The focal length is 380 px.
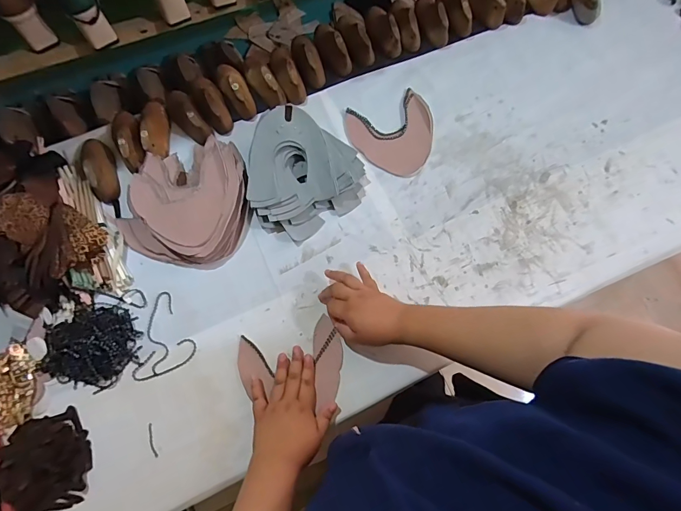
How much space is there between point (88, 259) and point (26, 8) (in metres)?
0.410

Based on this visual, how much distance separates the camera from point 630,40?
31.53 inches

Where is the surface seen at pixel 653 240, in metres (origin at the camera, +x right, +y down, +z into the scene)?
(0.548, -0.026, 0.659)

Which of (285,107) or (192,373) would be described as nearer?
(192,373)

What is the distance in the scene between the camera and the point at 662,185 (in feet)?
2.286

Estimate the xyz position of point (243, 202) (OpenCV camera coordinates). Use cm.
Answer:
(-16.8, -9.2, 65.1)

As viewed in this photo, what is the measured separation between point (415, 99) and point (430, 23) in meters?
0.183

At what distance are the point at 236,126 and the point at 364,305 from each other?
1.481 ft

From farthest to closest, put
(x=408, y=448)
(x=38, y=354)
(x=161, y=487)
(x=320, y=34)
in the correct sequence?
(x=320, y=34) > (x=38, y=354) > (x=161, y=487) > (x=408, y=448)

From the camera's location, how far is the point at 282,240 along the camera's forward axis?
2.187 ft

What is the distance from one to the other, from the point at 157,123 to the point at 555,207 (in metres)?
0.763

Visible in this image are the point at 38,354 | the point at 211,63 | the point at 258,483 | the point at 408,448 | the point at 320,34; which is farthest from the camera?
the point at 211,63

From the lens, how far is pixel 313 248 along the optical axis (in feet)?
2.172

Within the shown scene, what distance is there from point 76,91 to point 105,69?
0.096 m

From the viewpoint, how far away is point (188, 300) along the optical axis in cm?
63.4

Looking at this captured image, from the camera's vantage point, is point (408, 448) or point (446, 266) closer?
point (408, 448)

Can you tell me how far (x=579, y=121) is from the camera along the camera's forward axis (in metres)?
0.745

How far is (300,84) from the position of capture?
2.381 feet

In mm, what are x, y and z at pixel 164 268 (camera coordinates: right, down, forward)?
(-306, 22, 654)

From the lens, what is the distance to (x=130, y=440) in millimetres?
565

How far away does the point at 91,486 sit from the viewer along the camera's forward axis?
54.4 cm

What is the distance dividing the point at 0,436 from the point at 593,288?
95.4 centimetres

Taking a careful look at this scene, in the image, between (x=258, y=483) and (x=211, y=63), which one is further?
(x=211, y=63)
